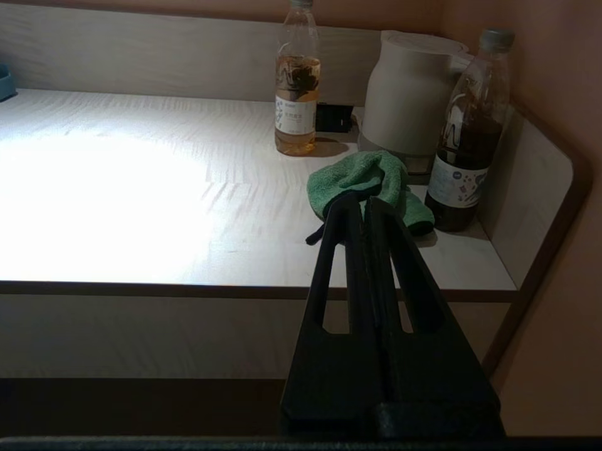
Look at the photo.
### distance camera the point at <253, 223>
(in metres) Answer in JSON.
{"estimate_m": 0.506}

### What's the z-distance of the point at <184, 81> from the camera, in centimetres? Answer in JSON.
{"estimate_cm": 80.4}

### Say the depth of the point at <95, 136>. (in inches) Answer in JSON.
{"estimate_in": 26.4}

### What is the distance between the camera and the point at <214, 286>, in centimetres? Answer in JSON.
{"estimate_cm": 42.5}

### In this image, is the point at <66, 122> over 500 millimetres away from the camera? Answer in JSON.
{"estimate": true}

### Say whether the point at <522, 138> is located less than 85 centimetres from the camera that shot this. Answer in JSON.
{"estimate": true}

